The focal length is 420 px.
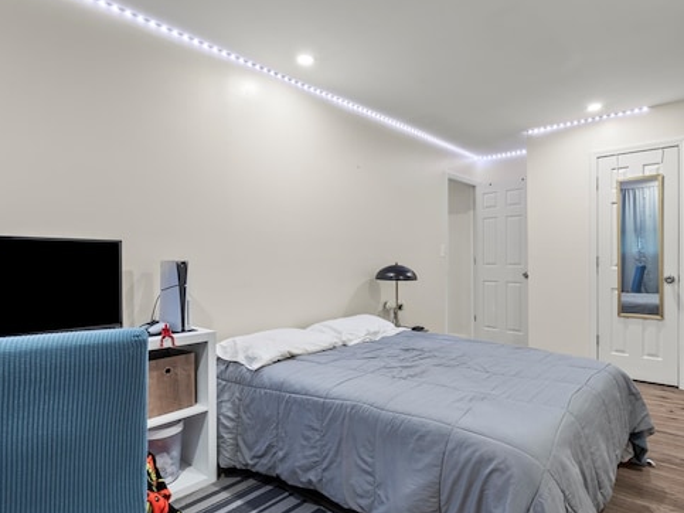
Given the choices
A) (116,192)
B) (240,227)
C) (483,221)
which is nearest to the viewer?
(116,192)

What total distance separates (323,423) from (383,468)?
1.18 feet

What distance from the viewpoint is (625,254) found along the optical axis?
381cm

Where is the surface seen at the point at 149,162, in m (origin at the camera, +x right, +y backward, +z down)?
(-1.08, -2.45, -0.53)

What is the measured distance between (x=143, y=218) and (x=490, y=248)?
4207 mm

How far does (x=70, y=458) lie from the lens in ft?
3.07

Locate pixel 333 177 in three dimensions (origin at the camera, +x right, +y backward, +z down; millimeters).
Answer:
(-61, -3543, -662)

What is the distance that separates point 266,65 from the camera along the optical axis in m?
2.96

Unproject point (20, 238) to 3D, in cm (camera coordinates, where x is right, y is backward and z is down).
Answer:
(-135, -185, -7)

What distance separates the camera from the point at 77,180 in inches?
86.6

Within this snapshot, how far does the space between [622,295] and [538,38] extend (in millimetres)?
2609

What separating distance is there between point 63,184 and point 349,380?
1702 millimetres

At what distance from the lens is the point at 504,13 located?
7.43ft

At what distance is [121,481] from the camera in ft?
3.33

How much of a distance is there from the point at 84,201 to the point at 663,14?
3.30 metres

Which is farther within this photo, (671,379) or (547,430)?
(671,379)

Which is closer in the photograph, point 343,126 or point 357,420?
point 357,420

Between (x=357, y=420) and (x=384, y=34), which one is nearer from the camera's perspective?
(x=357, y=420)

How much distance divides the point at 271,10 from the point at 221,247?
1.40 metres

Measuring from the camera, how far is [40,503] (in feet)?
2.99

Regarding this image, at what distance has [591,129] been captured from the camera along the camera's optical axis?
4029 millimetres

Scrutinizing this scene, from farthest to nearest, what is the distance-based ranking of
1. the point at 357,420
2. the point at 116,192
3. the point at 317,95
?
the point at 317,95, the point at 116,192, the point at 357,420

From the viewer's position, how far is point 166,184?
2513 millimetres
